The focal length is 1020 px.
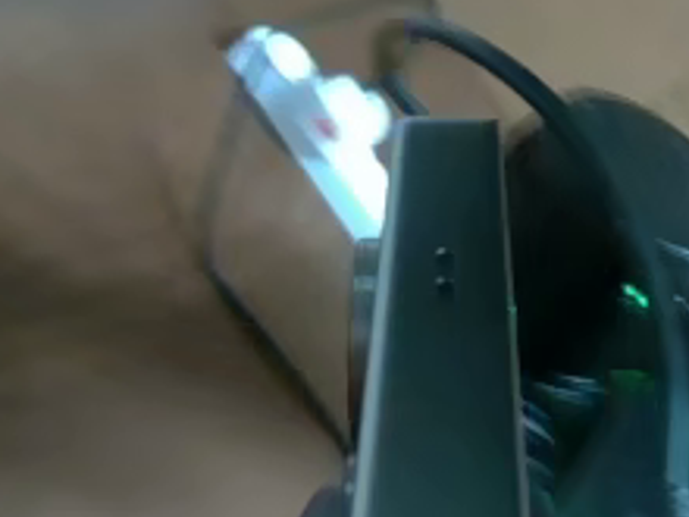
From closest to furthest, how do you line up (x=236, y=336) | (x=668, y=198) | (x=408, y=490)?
(x=408, y=490) < (x=668, y=198) < (x=236, y=336)

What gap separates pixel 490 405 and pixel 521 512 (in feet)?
0.035

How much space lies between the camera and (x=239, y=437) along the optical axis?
530mm

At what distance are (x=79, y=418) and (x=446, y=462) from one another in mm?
402

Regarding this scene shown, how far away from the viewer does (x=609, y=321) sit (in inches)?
9.02

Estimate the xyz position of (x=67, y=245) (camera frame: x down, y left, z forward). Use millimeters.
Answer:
(-7, 133, 513)

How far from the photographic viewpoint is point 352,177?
722 mm

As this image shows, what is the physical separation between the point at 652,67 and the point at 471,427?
102.2cm

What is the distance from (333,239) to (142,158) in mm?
160

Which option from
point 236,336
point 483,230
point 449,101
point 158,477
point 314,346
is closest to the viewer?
point 483,230

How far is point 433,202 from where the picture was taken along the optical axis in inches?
4.29

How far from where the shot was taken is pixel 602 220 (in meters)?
0.221

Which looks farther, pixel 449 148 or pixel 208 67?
pixel 208 67

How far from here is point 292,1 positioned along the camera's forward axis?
85.9 cm

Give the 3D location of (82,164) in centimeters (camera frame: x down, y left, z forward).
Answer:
(-5.0, 13.6, 55.3)

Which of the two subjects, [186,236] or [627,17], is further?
[627,17]

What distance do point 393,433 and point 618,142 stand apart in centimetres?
17.4

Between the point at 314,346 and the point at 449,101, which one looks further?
the point at 449,101

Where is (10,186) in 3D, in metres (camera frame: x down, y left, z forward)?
(-0.035, 0.158, 0.506)

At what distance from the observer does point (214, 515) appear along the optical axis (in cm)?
49.1

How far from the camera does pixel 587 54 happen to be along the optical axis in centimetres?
106.1

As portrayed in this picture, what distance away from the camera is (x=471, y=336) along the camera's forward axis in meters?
0.093

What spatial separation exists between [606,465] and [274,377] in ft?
1.150
